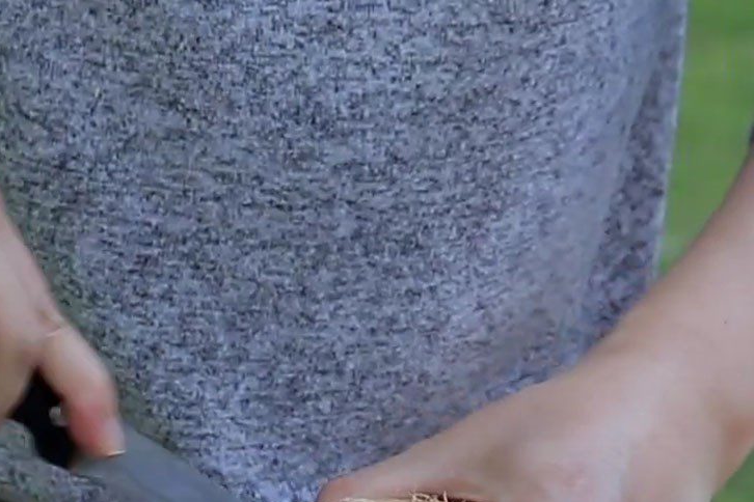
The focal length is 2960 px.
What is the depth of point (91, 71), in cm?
110.8
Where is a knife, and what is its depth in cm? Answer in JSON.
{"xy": [146, 478], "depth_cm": 99.2}
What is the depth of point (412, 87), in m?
1.130
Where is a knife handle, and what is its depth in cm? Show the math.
Pixel: (45, 423)
Edges: (30, 381), (64, 468)
Apparent span = √((64 − 30)² + (468 − 381)²) = 93 px
Actual span ≈ 3.0 cm
Distance = focal length × actual span / apparent span = 2960 × 3.0 / 93 = 95.5 cm
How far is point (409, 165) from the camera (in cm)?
113.9
